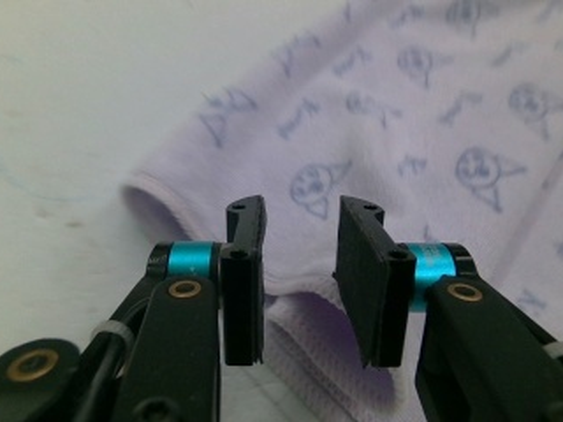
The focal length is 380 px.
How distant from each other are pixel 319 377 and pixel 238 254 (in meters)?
0.058

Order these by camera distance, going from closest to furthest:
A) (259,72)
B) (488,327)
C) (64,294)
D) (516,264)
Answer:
(488,327), (64,294), (516,264), (259,72)

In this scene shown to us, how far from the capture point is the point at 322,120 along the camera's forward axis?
0.623 ft

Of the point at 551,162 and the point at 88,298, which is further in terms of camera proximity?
the point at 551,162

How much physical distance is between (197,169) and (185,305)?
0.100 metres

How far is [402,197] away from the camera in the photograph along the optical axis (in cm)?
17.0

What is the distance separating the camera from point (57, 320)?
13.0cm

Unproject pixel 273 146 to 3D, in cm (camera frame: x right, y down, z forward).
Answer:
(-0.4, -3.0, 17.9)

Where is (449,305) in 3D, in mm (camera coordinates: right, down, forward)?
(30, 17, 70)

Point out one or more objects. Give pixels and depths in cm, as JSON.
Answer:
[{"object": "folded towel", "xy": [435, 132], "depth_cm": 19.5}]

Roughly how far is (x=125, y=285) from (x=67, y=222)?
0.036m

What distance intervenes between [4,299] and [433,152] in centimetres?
19.1

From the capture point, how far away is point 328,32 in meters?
0.211

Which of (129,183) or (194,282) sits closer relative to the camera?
(194,282)

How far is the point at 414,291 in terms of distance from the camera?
80mm

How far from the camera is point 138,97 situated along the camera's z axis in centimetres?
17.9

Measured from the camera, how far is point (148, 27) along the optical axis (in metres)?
0.202

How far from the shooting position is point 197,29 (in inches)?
8.09
